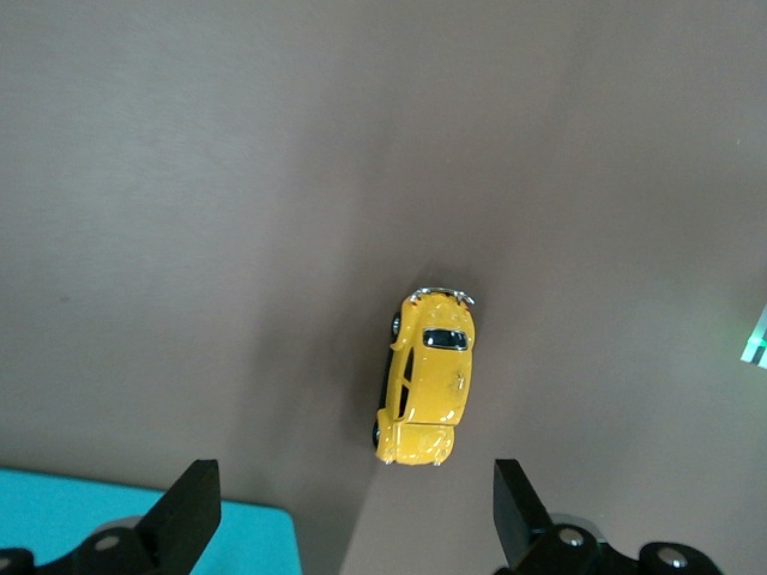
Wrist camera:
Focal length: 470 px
In the left-right direction, the car located at column 427, row 381 is displaced from the claw by 31 mm right.
Compared with the jaws, the bin located at column 120, row 512 is off to the left.
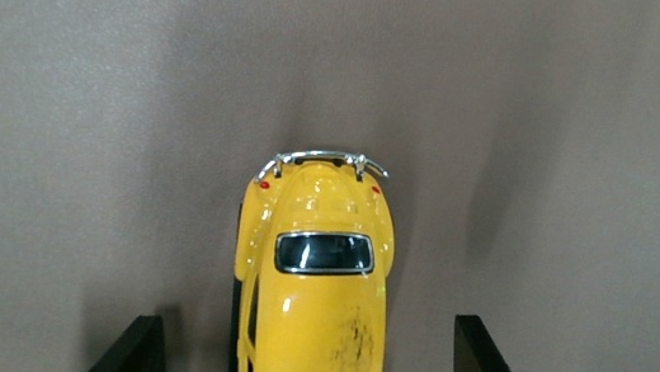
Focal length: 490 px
In the left-right direction, the car located at column 312, row 312 is displaced from the claw by 4 mm right.
